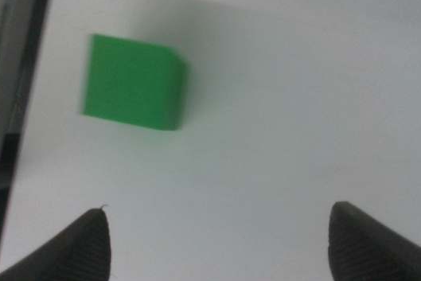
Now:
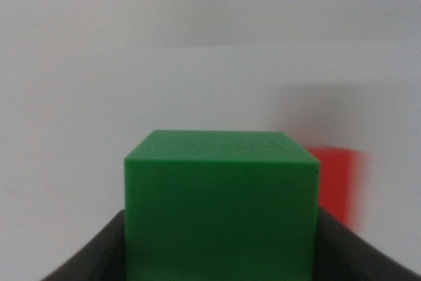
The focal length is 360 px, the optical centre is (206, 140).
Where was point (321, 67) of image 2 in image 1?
out of view
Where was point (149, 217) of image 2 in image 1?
moved
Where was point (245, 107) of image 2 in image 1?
out of view
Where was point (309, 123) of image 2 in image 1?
out of view
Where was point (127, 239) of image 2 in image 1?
on the gripper
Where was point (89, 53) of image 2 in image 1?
out of view
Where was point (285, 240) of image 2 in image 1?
moved
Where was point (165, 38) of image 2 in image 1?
out of view
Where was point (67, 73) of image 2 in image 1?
out of view
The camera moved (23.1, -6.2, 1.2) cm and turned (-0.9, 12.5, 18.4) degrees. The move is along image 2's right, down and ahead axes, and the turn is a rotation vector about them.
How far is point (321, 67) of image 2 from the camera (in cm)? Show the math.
In image 1: out of view, so can't triangulate
Estimated depth ≈ 26.6 cm
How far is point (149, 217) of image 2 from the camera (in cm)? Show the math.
In image 1: it moved, so can't triangulate
Estimated depth ≈ 10.2 cm
